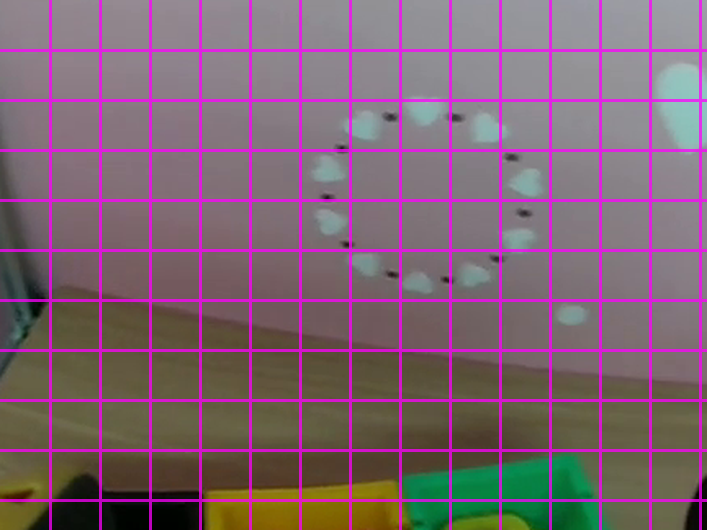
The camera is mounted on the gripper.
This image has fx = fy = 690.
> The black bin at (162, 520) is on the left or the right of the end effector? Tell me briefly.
Confirmed: left.
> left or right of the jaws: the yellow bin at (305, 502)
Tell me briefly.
Left, no doubt.
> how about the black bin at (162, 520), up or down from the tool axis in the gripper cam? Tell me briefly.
Down.
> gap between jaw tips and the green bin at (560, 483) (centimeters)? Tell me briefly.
The gap is 37.5 centimeters.
